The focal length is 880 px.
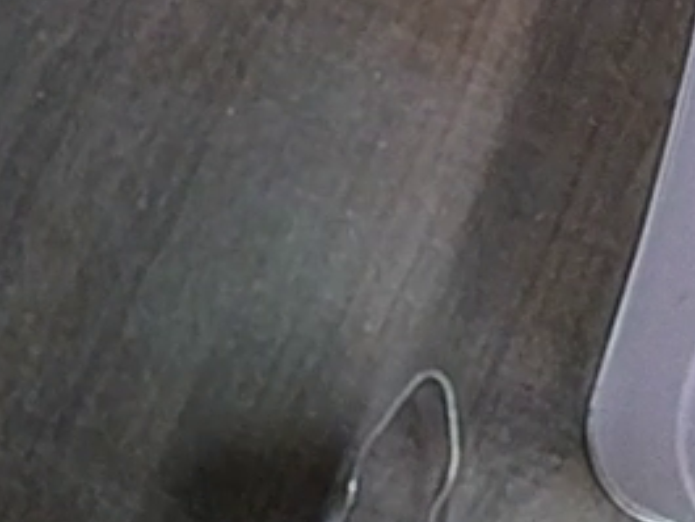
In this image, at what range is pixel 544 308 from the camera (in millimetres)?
180

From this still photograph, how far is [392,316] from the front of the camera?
178mm

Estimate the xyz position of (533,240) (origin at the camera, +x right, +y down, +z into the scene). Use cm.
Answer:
(3.9, -0.5, 18.2)

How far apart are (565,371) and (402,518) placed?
4.5 centimetres

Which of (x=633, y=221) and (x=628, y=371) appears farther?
(x=633, y=221)

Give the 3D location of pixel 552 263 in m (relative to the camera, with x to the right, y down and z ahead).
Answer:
(0.043, 0.000, 0.182)

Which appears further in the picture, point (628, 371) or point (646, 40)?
point (646, 40)

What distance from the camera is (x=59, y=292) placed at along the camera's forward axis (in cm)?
17.3

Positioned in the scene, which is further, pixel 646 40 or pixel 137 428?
pixel 646 40

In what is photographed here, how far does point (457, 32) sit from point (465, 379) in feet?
0.243

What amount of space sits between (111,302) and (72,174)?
2.9cm

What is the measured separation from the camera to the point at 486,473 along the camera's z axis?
17.4 cm

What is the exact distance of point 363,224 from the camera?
18.0 centimetres

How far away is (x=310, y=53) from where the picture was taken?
0.186m

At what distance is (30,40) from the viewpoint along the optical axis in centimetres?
18.2

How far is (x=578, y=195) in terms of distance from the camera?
7.27 inches

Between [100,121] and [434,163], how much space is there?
70mm

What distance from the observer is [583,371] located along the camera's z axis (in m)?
0.179

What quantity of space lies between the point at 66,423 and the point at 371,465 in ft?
0.203

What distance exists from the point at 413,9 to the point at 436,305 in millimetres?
65

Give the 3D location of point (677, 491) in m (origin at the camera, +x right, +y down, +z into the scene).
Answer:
(0.056, 0.037, 0.137)
